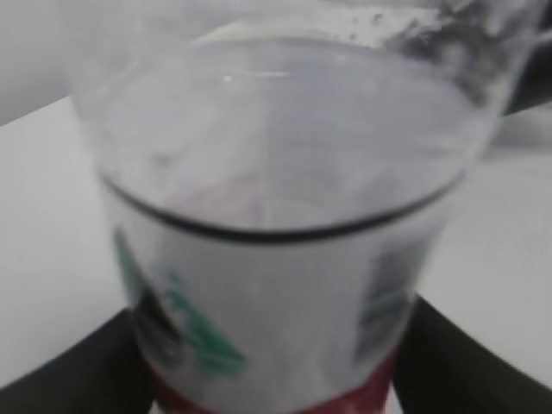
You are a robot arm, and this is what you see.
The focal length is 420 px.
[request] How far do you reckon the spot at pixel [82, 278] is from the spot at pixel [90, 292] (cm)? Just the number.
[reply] 1.2
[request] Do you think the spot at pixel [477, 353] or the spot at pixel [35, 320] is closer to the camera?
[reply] spot at pixel [477, 353]
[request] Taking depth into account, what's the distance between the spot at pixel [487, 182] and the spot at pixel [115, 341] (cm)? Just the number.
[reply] 23.0
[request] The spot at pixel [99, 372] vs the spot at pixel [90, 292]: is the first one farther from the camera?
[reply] no
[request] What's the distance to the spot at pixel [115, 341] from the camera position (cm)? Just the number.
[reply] 8.6
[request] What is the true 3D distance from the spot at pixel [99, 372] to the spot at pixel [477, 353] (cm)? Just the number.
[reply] 7.2
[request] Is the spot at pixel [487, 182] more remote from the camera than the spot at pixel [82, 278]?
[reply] yes
